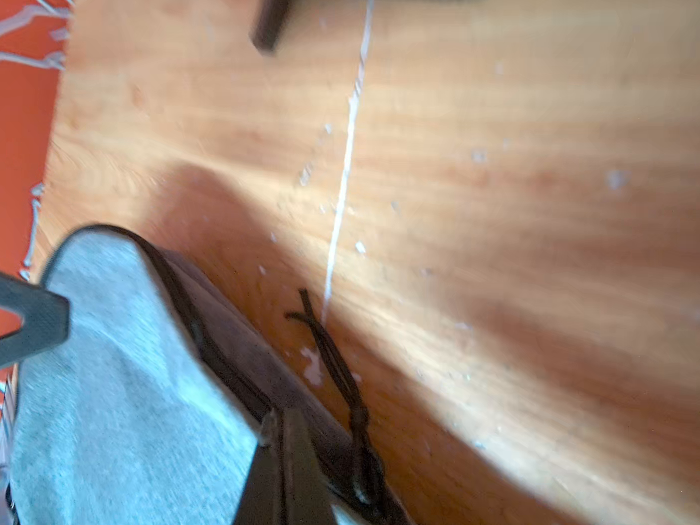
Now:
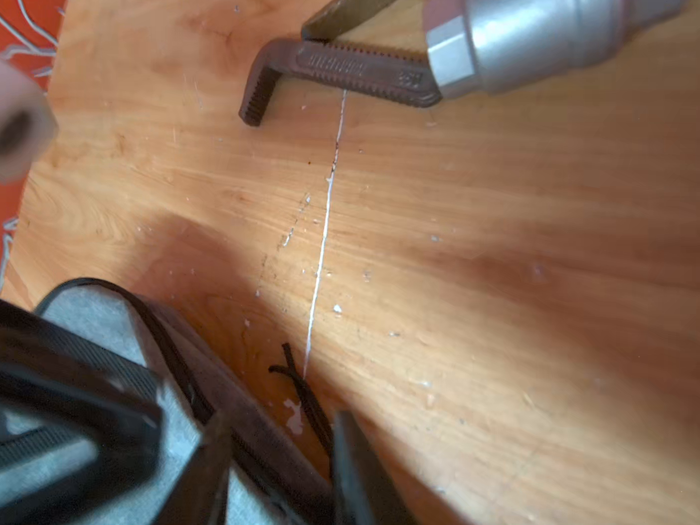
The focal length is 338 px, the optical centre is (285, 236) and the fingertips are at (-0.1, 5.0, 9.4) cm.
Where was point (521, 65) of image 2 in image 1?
out of view
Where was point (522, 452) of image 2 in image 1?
[585, 402]
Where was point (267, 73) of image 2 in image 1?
out of view
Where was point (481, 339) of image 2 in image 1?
[535, 270]
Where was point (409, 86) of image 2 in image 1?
out of view
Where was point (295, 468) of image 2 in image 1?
[312, 416]
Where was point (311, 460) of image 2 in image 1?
[331, 410]
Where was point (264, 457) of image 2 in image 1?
[280, 405]
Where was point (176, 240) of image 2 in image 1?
[190, 189]
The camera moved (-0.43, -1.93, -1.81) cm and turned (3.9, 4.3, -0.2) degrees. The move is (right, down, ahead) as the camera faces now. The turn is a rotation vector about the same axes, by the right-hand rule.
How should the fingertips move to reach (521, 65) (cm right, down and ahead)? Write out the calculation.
In image 1: out of view, so can't triangulate
Depth ≈ 11.3 cm
Right of the camera ≈ 7.9 cm
Down from the camera ≈ -5.4 cm
From the fingertips = (right, down, depth) - fingertips = (7.9, -5.4, 11.3) - (-0.1, 5.0, 9.4) = (8.0, -10.4, 1.9) cm
Between the fingers? no
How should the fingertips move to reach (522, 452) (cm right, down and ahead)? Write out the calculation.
In image 1: (585, 402)
Lens distortion: small, but non-square pixels can throw off triangulation
Depth ≈ 11.9 cm
Right of the camera ≈ 8.4 cm
Down from the camera ≈ 7.1 cm
From the fingertips = (right, down, depth) - fingertips = (8.4, 7.1, 11.9) - (-0.1, 5.0, 9.4) = (8.5, 2.1, 2.5) cm
Between the fingers? no
